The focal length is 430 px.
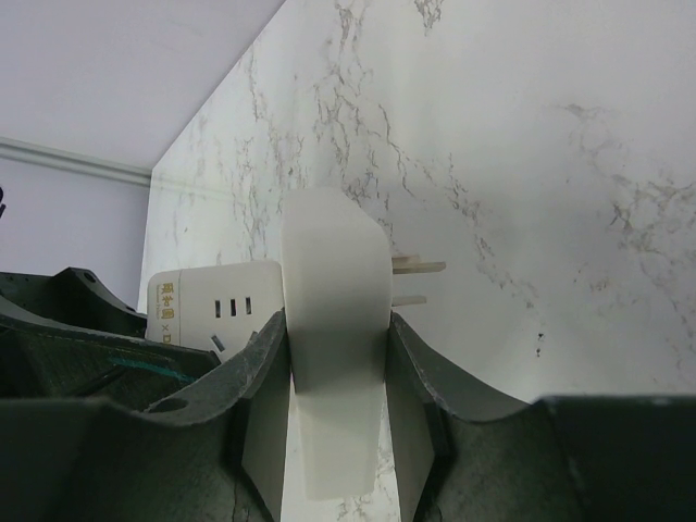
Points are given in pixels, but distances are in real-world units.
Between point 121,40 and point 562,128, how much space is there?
476 mm

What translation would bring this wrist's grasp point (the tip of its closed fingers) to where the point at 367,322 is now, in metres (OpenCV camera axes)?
(0.008, -0.003, -0.022)

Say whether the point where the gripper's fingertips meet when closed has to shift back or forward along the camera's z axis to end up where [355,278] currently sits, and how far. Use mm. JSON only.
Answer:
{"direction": "back", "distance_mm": 28}

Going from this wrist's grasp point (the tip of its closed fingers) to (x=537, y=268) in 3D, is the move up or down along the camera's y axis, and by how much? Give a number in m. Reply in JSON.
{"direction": "up", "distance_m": 0.019}

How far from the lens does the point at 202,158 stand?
0.550 m

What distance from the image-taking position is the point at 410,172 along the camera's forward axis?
22.4cm

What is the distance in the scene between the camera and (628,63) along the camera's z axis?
0.142 meters

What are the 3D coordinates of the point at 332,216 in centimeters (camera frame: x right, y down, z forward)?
(-0.5, -1.5, 13.8)

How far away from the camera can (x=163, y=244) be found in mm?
675

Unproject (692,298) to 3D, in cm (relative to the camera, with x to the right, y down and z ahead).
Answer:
(9.9, 1.0, 12.0)

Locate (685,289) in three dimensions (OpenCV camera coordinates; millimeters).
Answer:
(98, 8, 122)

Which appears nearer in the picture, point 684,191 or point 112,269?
point 684,191

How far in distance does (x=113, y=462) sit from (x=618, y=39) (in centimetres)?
18.4

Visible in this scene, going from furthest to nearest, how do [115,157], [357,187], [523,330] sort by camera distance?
[115,157] → [357,187] → [523,330]

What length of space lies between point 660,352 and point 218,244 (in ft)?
1.341

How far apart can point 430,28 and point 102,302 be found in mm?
230

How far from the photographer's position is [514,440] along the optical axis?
0.044 metres

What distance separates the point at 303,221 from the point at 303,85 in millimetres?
240

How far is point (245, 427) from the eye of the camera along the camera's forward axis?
71 mm

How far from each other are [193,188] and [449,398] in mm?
554

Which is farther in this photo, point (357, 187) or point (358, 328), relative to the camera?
point (357, 187)

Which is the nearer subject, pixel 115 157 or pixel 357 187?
pixel 357 187

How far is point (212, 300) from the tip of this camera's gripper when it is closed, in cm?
6.7

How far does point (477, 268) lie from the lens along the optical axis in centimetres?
18.2

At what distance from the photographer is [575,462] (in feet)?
0.108

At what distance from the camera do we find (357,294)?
0.123 metres

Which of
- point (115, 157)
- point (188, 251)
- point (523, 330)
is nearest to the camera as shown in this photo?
point (523, 330)
